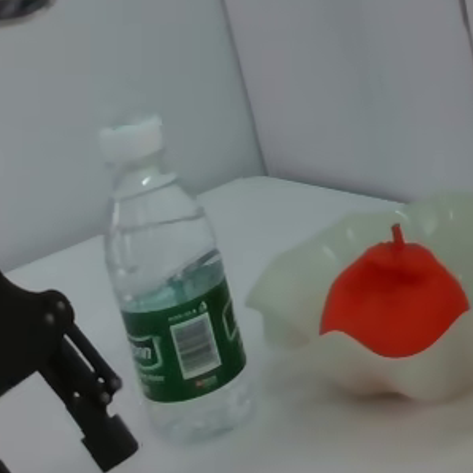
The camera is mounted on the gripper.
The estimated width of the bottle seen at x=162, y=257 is 5.7 cm.
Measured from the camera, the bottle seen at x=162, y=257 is 51.4 cm away.
